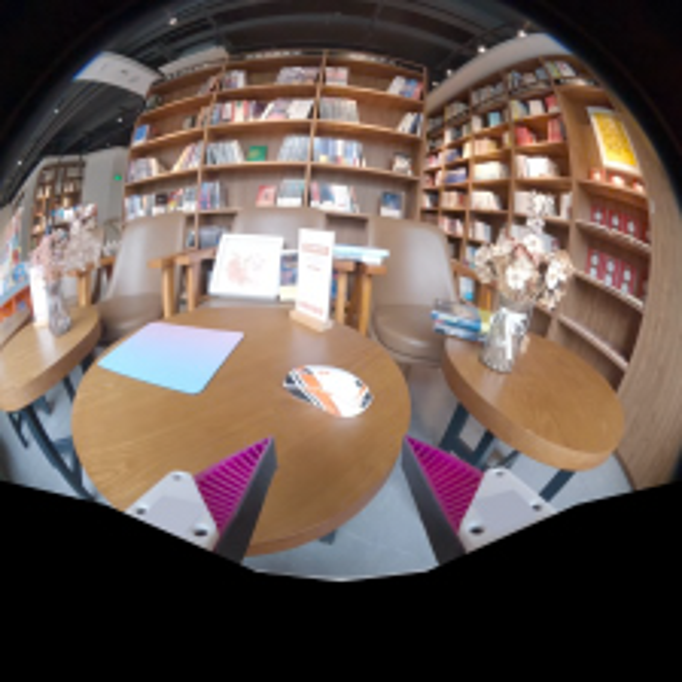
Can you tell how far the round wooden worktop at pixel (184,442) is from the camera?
~25.2cm
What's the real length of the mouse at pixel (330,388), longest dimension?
~11.4cm
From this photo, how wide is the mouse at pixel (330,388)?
~5.5cm
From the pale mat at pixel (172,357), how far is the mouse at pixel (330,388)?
~28.9cm
